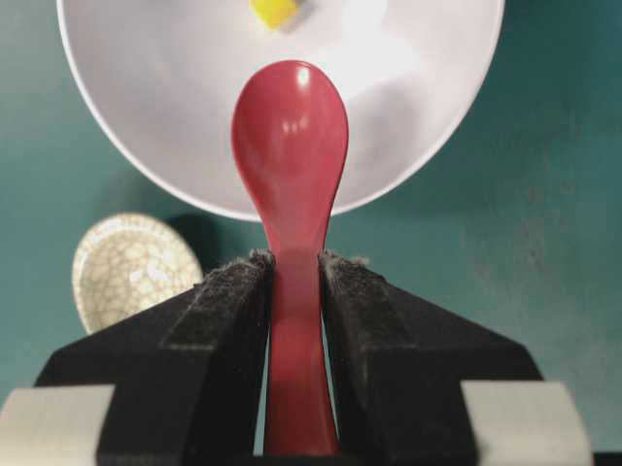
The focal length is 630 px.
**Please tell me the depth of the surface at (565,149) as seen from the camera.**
~0.269 metres

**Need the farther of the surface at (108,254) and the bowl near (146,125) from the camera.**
the surface at (108,254)

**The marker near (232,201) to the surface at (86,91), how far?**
not in the image

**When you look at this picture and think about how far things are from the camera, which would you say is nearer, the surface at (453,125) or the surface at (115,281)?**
the surface at (453,125)

